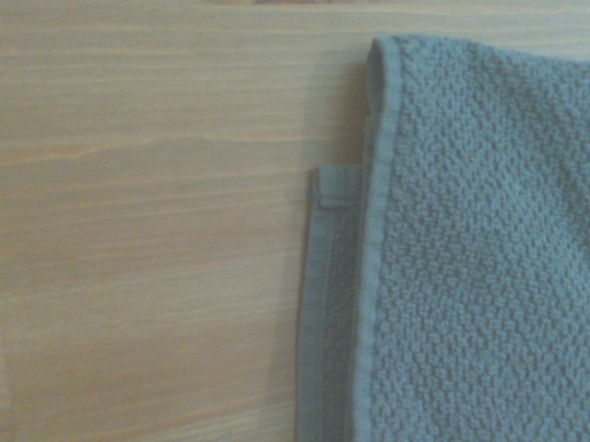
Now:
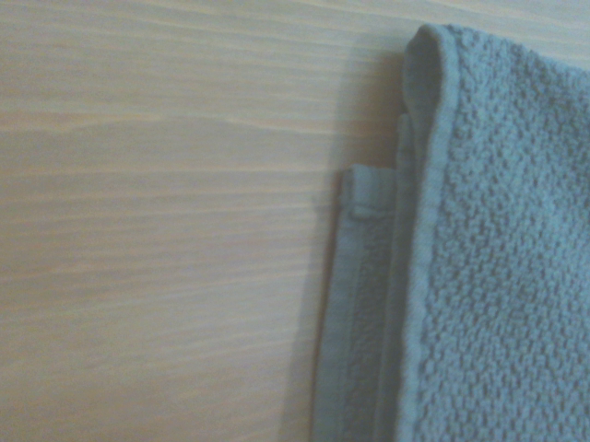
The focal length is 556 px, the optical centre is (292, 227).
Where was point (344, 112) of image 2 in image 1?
[312, 120]
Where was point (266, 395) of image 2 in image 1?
[255, 352]
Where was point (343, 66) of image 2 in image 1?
[309, 81]
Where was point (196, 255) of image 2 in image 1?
[190, 246]
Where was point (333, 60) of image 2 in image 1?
[299, 77]
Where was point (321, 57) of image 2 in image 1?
[288, 77]
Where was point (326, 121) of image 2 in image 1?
[296, 128]
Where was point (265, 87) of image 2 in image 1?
[240, 108]
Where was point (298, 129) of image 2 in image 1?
[271, 138]
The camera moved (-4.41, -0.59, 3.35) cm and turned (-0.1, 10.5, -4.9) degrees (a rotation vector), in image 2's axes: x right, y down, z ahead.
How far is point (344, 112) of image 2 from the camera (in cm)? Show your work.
Same point in image 1: (312, 120)
Lens distortion: small
With the camera's turn undone = (312, 120) rotated by (0.1, -10.5, 4.9) degrees = (219, 116)
Shift in x = 219 − 344 = -125 px
Pixels from centre = 219 − 292 = -73 px
Depth = (focal length × move right − pixels from centre × move ahead) / shift = (556 × (-4.41) − (-73) × 3.35) / (-125) = (-2451.96 − (-244.55)) / (-125) = -2207.41 / (-125) = 17.7 cm
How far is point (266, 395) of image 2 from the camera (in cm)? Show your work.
Same point in image 1: (255, 352)
Lens distortion: small
With the camera's turn undone = (255, 352) rotated by (0.1, -10.5, 4.9) degrees = (139, 347)
Shift in x = 139 − 266 = -127 px
Pixels from centre = 139 − 292 = -153 px
Depth = (focal length × move right − pixels from centre × move ahead) / shift = (556 × (-4.41) − (-153) × 3.35) / (-127) = (-2451.96 − (-512.55)) / (-127) = -1939.41 / (-127) = 15.3 cm
